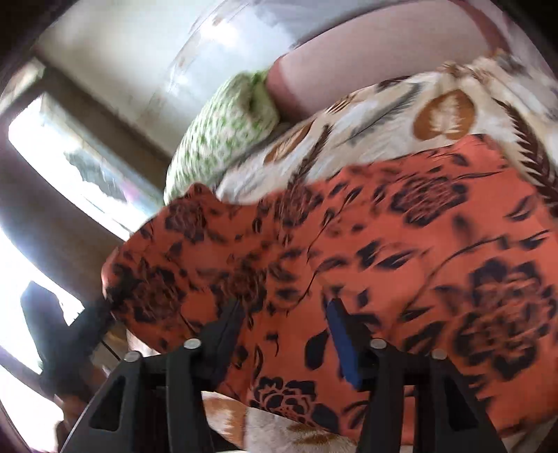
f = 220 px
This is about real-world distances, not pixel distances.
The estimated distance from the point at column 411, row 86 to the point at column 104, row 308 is 605 mm.
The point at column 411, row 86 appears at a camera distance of 289 mm.
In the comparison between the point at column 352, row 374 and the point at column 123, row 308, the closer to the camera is the point at column 352, row 374.
